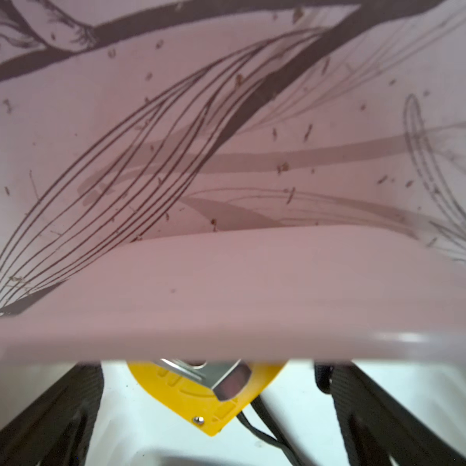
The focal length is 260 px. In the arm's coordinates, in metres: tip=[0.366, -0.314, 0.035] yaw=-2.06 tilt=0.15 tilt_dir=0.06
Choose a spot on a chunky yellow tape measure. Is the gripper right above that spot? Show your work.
Chunky yellow tape measure: at (216, 411)
Spot straight below the gripper: (223, 335)
Error right in the picture ≈ -0.002 m
Error up in the picture ≈ -0.018 m
Picture right, in the arm's axes = (cos(yaw), sin(yaw)) = (cos(-2.06), sin(-2.06)) = (-0.470, -0.883)
Picture up, in the arm's axes = (-sin(yaw), cos(yaw)) = (0.883, -0.470)
Move = error right · picture right + error up · picture up = -0.002 · (-0.470, -0.883) + (-0.018) · (0.883, -0.470) = (-0.015, 0.010) m
Goal = tip + move = (0.366, -0.314) + (-0.015, 0.010) = (0.351, -0.304) m
Length of the move = √((-0.015)² + 0.010²) = 0.018 m
Lined up (within 0.02 m)? 0.018 < 0.02, so yes
